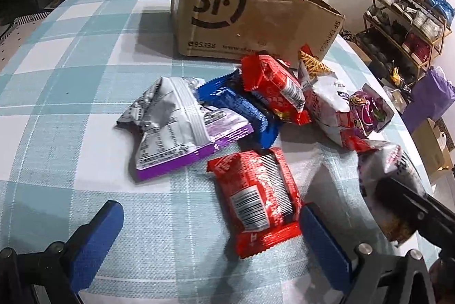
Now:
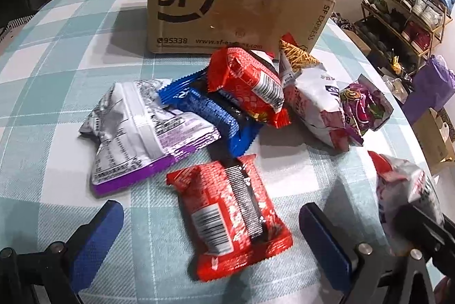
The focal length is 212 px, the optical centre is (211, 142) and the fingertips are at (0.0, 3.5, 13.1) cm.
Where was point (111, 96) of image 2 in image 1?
[159, 88]
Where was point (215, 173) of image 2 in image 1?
[253, 159]
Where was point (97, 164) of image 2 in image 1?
[144, 150]
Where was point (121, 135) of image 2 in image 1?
[173, 123]
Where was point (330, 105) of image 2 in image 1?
[343, 107]
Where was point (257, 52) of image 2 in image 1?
[279, 60]
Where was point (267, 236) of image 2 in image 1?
[296, 215]
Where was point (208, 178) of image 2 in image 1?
[247, 164]
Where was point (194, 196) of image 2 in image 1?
[233, 181]
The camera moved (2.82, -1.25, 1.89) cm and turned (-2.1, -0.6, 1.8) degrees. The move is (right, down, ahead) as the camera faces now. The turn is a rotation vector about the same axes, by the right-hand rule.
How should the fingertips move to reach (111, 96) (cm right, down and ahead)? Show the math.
In image 1: (159, 88)
Lens distortion: too large to triangulate
Estimated depth ≈ 12.4 cm
Right of the camera ≈ -6.5 cm
Down from the camera ≈ -2.9 cm
From the fingertips = (right, down, depth) - fingertips = (-6.5, -2.9, 12.4) - (0.0, 3.5, 13.1) = (-6.5, -6.4, -0.7) cm
Between the fingers? no
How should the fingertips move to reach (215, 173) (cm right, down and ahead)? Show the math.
In image 1: (253, 159)
Lens distortion: small
With the camera's turn undone = (253, 159) rotated by (2.1, 0.6, -1.8) degrees = (256, 150)
Shift in x = 256 - 215 = 41 px
Pixels from centre = 256 - 211 = 45 px
Depth = (focal length · move right - pixels from centre · move ahead) / shift = (212 · 2.82 - 45 · 1.89) / 41 = (597.84 - 85.05) / 41 = 512.79 / 41 = 12.5 cm
Right of the camera = (x - centre x) · depth / focal length = (215 - 211) · 12.5 / 212 = 0.2 cm
Down from the camera = (y - centre y) · depth / focal length = (173 - 142) · 12.5 / 212 = 1.8 cm
From the fingertips = (right, down, depth) - fingertips = (0.2, 1.8, 12.5) - (0.0, 3.5, 13.1) = (0.2, -1.7, -0.6) cm
Between the fingers? maybe
